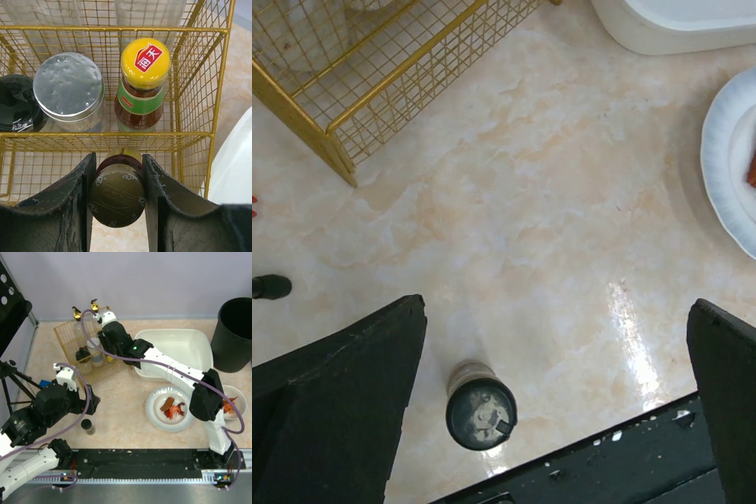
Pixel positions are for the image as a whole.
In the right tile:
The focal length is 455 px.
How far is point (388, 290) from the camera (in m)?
0.358
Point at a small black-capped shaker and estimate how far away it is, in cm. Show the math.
Position in the image: (482, 403)
Edges: (446, 405), (516, 405)
Size in the image = 516 - 446 = 70 px
Real size ≈ 4.0 cm
Distance from the camera = focal length × real size / size in the image = 455 × 4.0 / 70 = 26.0 cm
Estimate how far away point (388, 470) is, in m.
0.121
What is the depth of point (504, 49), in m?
0.407
